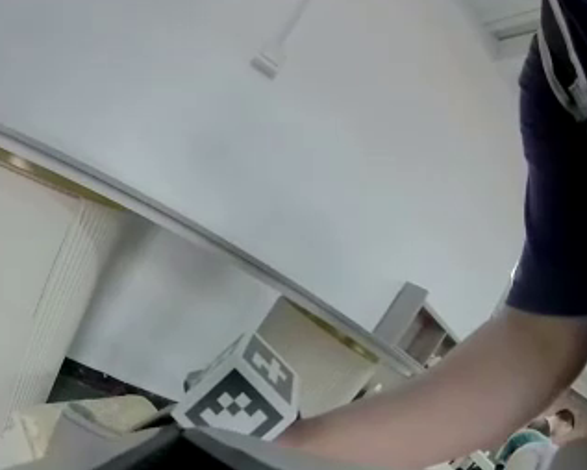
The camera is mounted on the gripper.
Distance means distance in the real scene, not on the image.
Measured point to point, the point at <174, 309> and the point at <24, 74> are 92.1 centimeters apart.
The picture puts the point at <254, 385> at a depth of 16.9 centimeters.
The z-distance from the camera to the point at <173, 293> is 86.2 centimeters.
The point at <226, 136> and the point at <86, 250> are 60.4 centimeters apart.
The point at <226, 136> is at a depth of 85.9 centimeters.
The point at <254, 385> and the point at <173, 293> are 79.3 centimeters apart.
Relative to the camera, the point at <174, 309> sits at a depth of 87.3 centimeters.
From the lens, the point at <24, 74> is about 54.9 centimeters away.
